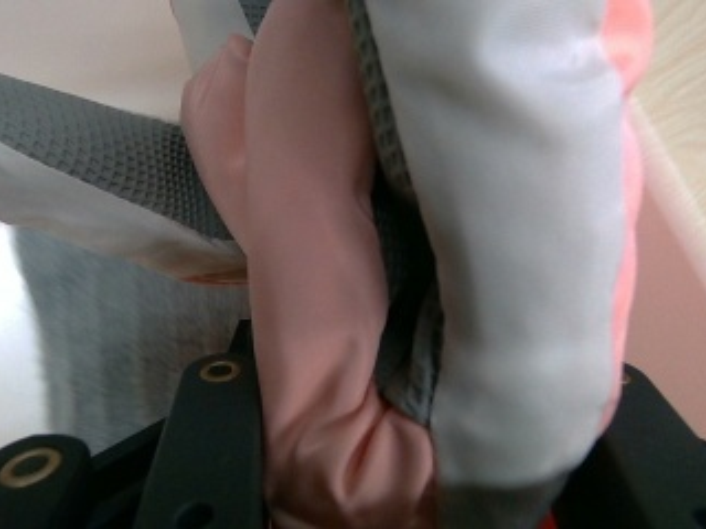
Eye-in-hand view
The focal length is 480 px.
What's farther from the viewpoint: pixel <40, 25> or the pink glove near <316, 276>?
pixel <40, 25>
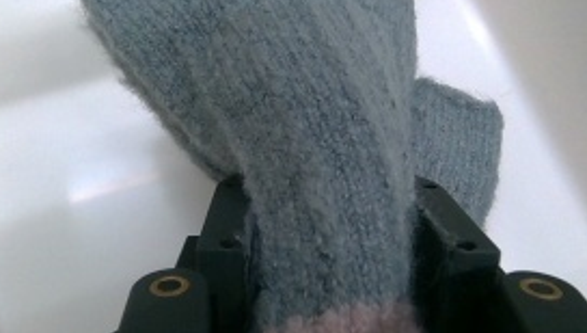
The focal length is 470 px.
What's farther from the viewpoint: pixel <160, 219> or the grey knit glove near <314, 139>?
pixel <160, 219>
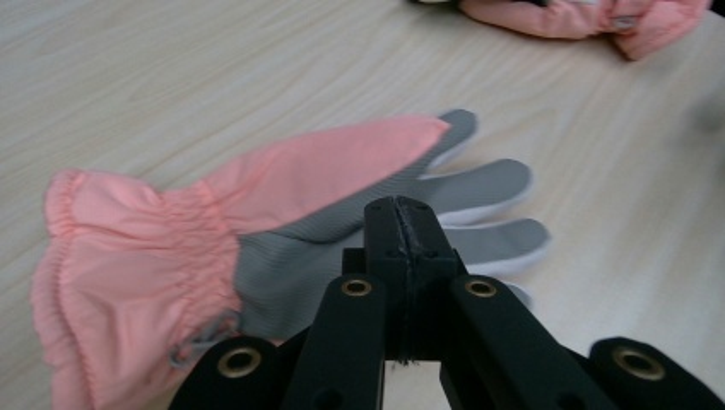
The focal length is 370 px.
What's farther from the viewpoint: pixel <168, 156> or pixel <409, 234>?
pixel <168, 156>
